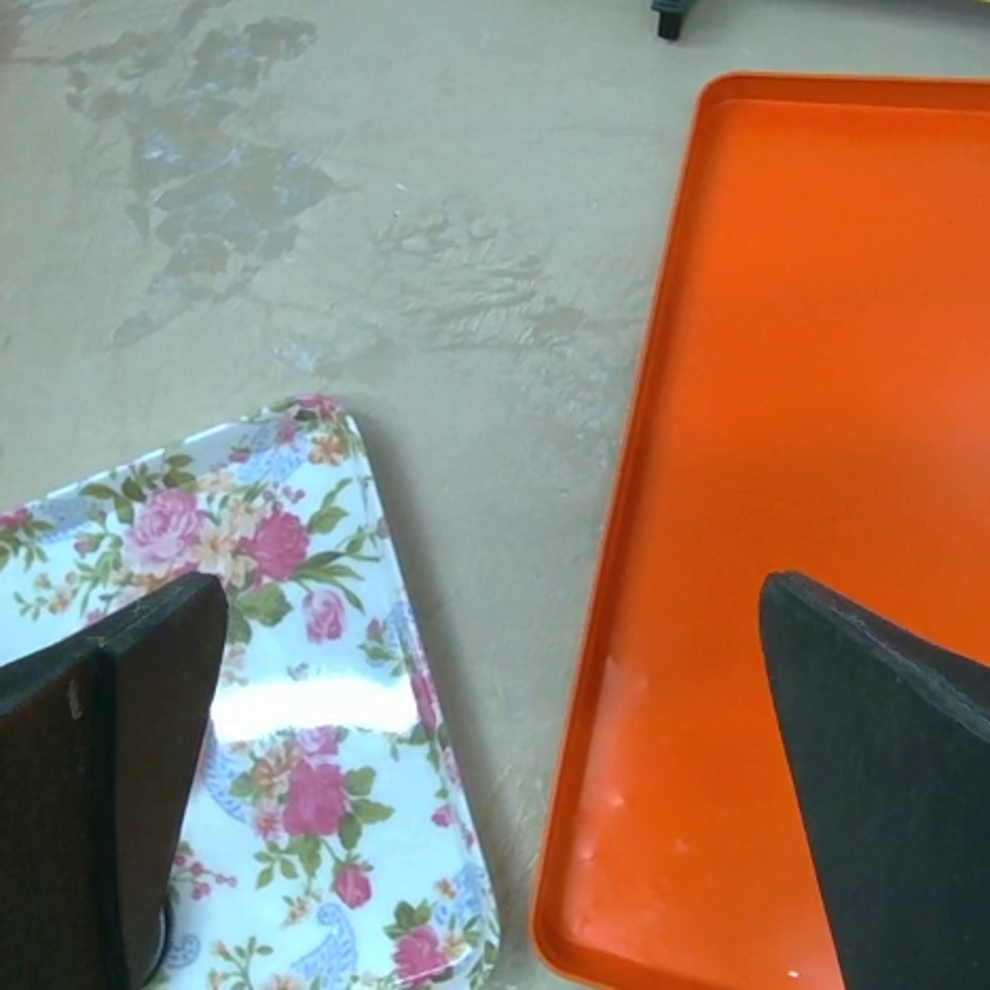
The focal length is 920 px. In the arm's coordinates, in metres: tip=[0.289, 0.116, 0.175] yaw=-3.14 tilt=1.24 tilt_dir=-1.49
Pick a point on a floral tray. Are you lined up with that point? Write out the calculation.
Floral tray: at (328, 878)
Spot straight below the gripper: (612, 706)
Offset right in the image ~ -0.095 m
Offset up in the image ~ -0.053 m
Image right, in the arm's axes = (cos(yaw), sin(yaw)) = (cos(-3.14), sin(-3.14)) = (-1.000, -0.002)
Image up, in the arm's axes = (-sin(yaw), cos(yaw)) = (0.002, -1.000)
Move = offset right * image right + offset up * image up = -0.095 * (-1.000, -0.002) + (-0.053) * (0.002, -1.000) = (0.095, 0.053) m
New position = tip + move = (0.289, 0.116) + (0.095, 0.053) = (0.384, 0.169) m
Length of the move = sqrt(0.095**2 + 0.053**2) = 0.109 m
Lined up (within 0.02 m)? 0.109 >= 0.02, so no
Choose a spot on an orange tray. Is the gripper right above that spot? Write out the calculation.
Orange tray: at (978, 402)
Spot straight below the gripper: (612, 706)
Offset right in the image ~ 0.126 m
Offset up in the image ~ 0.095 m
Image right, in the arm's axes = (cos(yaw), sin(yaw)) = (cos(-3.14), sin(-3.14)) = (-1.000, -0.002)
Image up, in the arm's axes = (-sin(yaw), cos(yaw)) = (0.002, -1.000)
Move = offset right * image right + offset up * image up = 0.126 * (-1.000, -0.002) + 0.095 * (0.002, -1.000) = (-0.126, -0.095) m
New position = tip + move = (0.289, 0.116) + (-0.126, -0.095) = (0.163, 0.021) m
Length of the move = sqrt((-0.126)**2 + (-0.095)**2) = 0.158 m
Lined up (within 0.02 m)? 0.158 >= 0.02, so no
